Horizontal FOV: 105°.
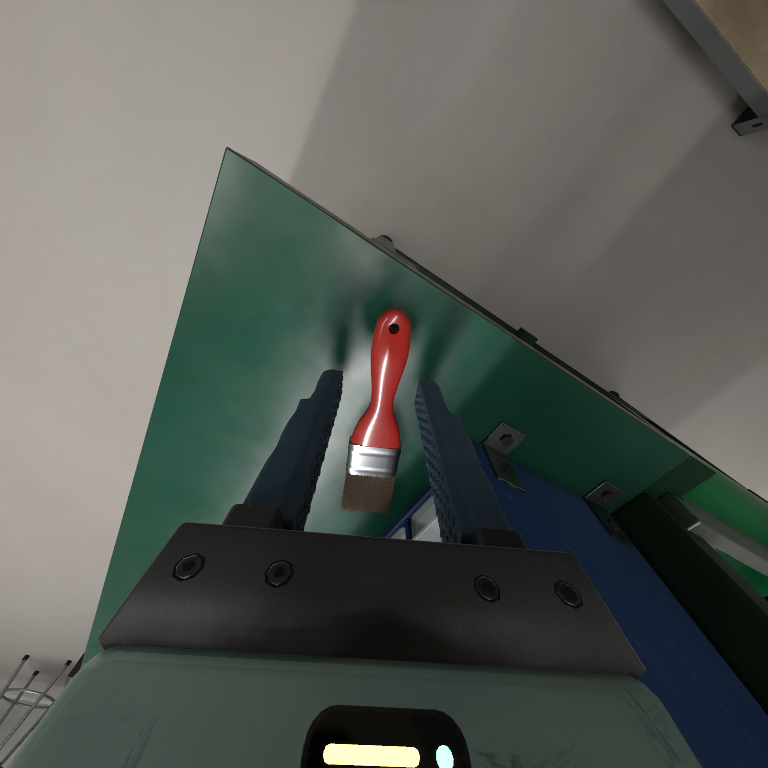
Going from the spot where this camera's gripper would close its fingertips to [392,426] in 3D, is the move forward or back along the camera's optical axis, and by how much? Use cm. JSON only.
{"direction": "forward", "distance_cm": 2.0}

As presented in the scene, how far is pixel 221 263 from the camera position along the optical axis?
0.15m

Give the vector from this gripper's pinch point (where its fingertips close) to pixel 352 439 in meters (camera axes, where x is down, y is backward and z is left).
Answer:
(0.035, -0.026, 0.018)

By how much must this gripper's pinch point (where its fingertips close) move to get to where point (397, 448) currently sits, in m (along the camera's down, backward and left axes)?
(0.041, -0.028, -0.012)

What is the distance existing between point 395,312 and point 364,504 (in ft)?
0.48

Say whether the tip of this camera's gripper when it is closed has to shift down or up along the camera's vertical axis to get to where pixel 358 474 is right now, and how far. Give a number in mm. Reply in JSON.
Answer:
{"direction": "down", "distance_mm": 61}

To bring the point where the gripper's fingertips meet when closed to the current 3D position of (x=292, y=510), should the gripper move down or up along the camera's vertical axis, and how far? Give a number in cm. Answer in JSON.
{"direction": "down", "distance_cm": 3.0}

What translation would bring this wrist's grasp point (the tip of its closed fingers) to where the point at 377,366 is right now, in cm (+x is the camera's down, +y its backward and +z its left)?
(-1.2, 0.0, 0.1)

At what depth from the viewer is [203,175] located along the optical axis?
30.03 inches

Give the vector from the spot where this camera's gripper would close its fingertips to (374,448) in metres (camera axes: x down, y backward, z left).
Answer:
(0.040, -0.026, 0.004)

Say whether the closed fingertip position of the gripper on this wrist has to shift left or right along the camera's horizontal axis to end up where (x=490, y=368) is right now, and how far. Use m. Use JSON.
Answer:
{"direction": "right", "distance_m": 0.068}

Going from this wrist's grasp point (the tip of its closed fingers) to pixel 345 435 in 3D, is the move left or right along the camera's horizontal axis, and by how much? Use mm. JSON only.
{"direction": "left", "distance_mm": 24}

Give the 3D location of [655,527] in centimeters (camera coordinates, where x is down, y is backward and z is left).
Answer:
(10.2, -20.9, -19.4)

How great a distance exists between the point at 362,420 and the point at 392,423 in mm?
19

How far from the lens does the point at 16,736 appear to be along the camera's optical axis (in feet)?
6.90

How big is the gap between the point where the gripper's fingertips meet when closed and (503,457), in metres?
0.10

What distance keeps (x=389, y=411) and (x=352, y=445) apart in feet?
0.12

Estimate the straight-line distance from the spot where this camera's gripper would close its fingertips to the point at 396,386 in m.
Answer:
0.01

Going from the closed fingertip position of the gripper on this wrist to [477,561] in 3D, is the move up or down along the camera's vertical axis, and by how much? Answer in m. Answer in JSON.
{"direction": "down", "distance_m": 0.032}

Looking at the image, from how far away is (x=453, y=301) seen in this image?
160 mm
